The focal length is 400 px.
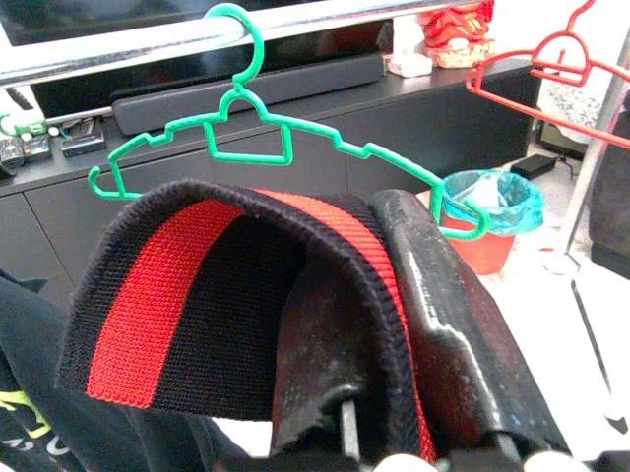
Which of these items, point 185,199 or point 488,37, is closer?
point 185,199

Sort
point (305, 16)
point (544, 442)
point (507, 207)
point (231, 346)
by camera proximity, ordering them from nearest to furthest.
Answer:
point (544, 442) < point (231, 346) < point (305, 16) < point (507, 207)

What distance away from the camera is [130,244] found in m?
0.07

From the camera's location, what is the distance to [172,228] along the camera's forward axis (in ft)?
0.23

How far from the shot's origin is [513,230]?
104.9cm

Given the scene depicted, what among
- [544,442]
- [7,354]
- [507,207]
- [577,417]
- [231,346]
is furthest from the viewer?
[507,207]

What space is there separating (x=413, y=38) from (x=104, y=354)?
1.36 metres

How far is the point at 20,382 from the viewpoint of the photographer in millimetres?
269

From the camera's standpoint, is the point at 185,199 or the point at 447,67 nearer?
the point at 185,199

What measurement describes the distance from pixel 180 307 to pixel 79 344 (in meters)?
0.02

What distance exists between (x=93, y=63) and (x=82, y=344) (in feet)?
0.88

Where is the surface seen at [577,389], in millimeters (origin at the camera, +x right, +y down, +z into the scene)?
(581, 358, 886)

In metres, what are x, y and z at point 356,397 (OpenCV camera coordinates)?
(0.007, 0.030, 0.070)

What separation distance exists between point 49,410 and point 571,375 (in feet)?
3.36

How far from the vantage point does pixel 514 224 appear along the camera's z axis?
1047 millimetres

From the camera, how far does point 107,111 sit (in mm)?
1004

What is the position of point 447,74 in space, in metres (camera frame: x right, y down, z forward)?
(0.400, -0.474, 1.220)

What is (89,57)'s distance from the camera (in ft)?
0.90

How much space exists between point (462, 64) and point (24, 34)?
1.18m

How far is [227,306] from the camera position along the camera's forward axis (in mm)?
85

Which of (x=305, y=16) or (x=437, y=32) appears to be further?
(x=437, y=32)

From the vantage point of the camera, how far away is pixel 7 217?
0.80 meters
